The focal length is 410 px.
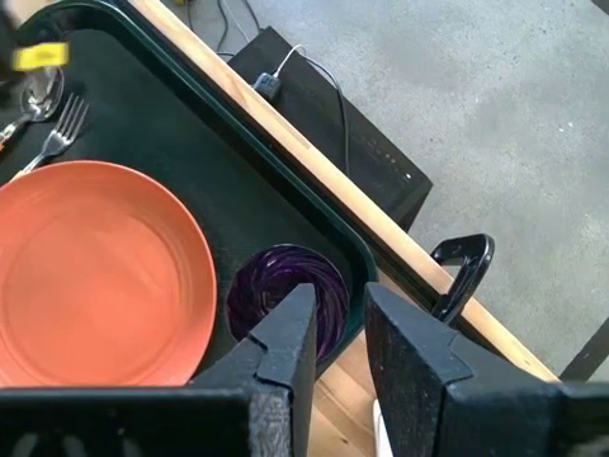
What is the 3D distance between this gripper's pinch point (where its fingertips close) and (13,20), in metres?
0.28

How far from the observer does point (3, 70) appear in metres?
0.25

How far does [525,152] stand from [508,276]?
0.41m

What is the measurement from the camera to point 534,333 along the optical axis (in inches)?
49.29

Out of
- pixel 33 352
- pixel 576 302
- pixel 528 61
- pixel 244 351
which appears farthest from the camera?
pixel 528 61

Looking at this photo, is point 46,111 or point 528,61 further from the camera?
point 528,61

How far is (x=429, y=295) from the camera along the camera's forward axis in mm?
399

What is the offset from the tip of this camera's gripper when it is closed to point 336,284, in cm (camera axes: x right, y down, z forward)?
(1.3, 2.3, 19.3)

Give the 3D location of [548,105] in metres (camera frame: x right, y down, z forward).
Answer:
(0.808, -0.405, 1.347)

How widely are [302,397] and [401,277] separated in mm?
345

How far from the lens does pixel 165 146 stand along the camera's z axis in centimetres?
42.1

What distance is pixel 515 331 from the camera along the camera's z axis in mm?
1250

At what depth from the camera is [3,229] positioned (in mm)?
386

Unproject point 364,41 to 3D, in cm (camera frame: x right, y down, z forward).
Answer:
(20.1, -62.3, 136.2)

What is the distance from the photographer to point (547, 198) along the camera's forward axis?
1307 millimetres

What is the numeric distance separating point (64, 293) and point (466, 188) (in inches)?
46.89

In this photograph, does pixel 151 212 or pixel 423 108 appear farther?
pixel 423 108

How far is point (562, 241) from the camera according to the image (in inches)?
50.84

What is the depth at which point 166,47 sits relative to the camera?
0.42 m

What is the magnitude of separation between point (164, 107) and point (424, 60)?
116.3cm

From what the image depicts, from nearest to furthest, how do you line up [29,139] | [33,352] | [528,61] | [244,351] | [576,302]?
1. [244,351]
2. [33,352]
3. [29,139]
4. [576,302]
5. [528,61]

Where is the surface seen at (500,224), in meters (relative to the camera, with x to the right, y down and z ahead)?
(0.619, -0.014, 1.291)

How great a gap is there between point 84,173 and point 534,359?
1.547 ft

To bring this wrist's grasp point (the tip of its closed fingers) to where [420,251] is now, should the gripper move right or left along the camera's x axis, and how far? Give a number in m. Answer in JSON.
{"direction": "right", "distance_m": 0.106}

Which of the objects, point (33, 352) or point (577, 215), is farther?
point (577, 215)

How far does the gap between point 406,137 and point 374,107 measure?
0.469 feet

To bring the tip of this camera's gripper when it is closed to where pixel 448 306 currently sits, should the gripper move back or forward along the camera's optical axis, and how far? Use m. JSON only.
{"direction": "forward", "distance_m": 0.275}
